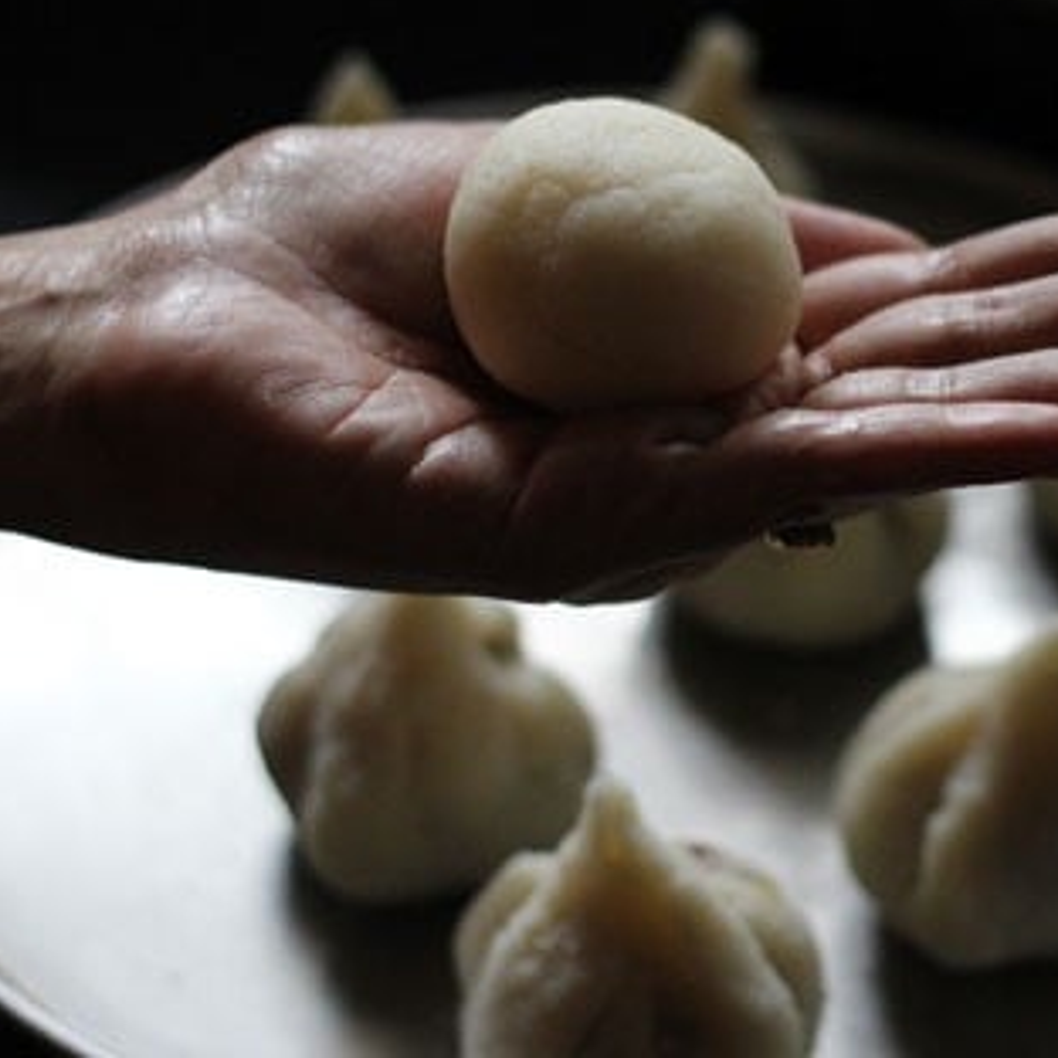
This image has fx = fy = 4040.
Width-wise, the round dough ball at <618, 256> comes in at 5 cm.
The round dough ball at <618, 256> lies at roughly 53 cm from the camera.
